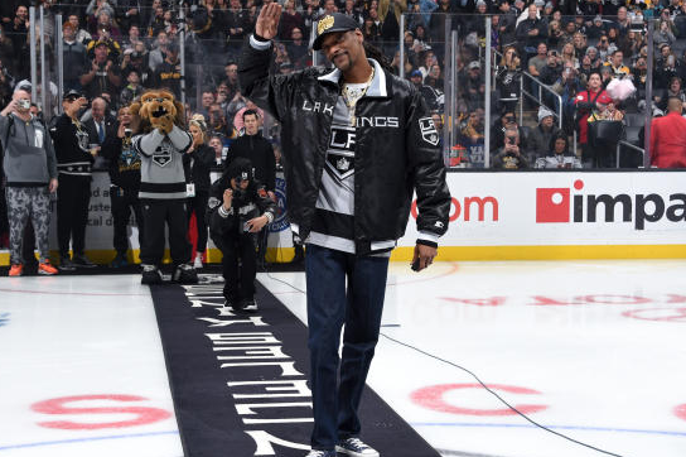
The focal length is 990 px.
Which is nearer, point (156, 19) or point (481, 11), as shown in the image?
point (156, 19)

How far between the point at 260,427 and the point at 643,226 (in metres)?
8.46

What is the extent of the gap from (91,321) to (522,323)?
10.5 ft

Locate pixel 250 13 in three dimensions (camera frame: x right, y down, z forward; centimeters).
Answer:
(-104, -241, 1103)

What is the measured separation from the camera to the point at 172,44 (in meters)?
10.9

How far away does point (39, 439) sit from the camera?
4.22 meters

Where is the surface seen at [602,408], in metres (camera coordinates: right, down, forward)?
(1.26, 0.88, 4.87)

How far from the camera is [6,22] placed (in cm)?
1130

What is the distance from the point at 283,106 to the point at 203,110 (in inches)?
293

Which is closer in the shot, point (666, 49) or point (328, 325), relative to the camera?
point (328, 325)

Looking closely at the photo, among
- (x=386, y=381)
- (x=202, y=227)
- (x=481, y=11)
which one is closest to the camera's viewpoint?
(x=386, y=381)

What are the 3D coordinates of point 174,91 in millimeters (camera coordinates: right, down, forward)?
(-1864, -1515, 10913)

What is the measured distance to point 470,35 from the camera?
1123cm

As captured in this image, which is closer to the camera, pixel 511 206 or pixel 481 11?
pixel 511 206

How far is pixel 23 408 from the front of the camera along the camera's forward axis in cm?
478

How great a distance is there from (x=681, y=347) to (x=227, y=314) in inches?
126

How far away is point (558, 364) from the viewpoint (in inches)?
234

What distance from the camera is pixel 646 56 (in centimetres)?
1170

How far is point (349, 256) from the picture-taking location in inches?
148

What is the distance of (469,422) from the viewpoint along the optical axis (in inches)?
179

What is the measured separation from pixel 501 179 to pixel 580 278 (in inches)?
75.4

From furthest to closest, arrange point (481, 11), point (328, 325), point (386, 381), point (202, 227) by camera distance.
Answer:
point (481, 11)
point (202, 227)
point (386, 381)
point (328, 325)

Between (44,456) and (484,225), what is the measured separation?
8.12 m
